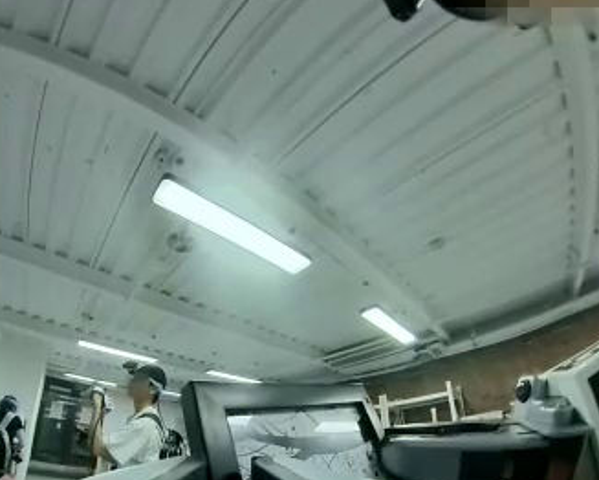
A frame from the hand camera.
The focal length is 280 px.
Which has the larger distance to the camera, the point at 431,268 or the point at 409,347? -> The point at 409,347.
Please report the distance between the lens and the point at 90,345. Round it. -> 2.9 m.
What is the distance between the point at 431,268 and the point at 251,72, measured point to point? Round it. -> 2.5 m.
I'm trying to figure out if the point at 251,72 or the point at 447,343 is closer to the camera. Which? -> The point at 251,72.
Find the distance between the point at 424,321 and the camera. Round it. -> 3.5 m.
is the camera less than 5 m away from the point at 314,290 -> Yes.
